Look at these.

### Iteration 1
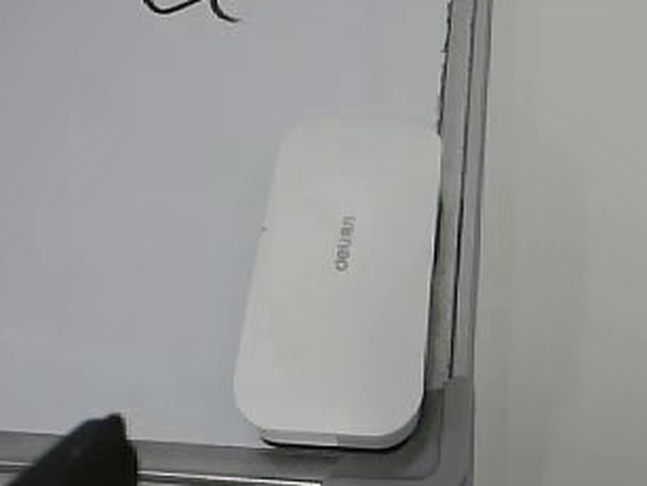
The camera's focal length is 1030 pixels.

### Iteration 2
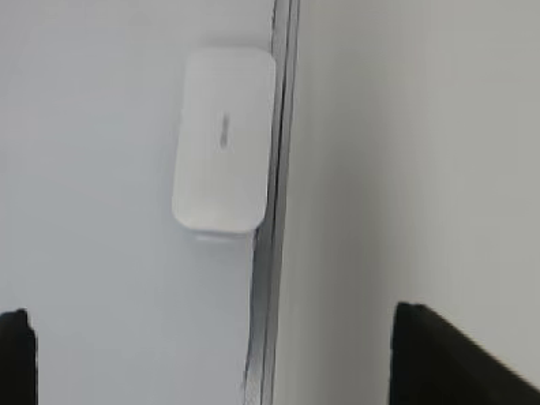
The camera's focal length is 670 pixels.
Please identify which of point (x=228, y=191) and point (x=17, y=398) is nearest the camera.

Point (x=17, y=398)

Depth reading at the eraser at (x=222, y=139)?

17 inches

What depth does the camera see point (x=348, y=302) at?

18 inches

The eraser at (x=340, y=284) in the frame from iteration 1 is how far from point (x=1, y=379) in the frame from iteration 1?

5 inches

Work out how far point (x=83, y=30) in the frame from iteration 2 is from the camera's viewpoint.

19 inches

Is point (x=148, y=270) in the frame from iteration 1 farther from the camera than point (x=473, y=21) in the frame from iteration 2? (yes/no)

No

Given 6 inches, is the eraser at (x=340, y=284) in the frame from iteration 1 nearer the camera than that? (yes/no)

No

